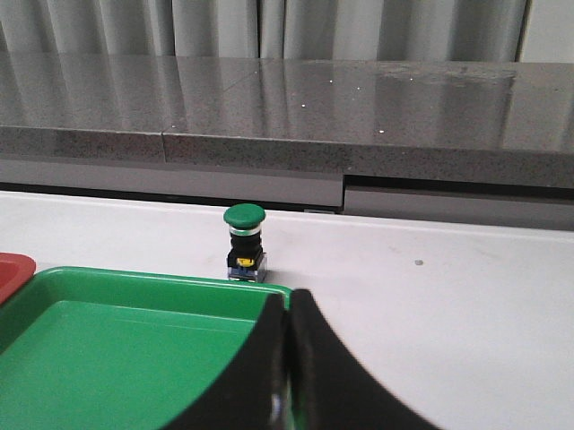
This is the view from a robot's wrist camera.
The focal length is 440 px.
[INFO] pixel (464, 210) depth value: 53.2 cm
[INFO] pixel (556, 312) depth value: 39.3 cm
[INFO] pixel (64, 393) depth value: 31.5 cm
[INFO] pixel (34, 253) depth value: 48.6 cm
[INFO] pixel (224, 201) depth value: 59.0 cm
[INFO] pixel (315, 234) depth value: 51.6 cm
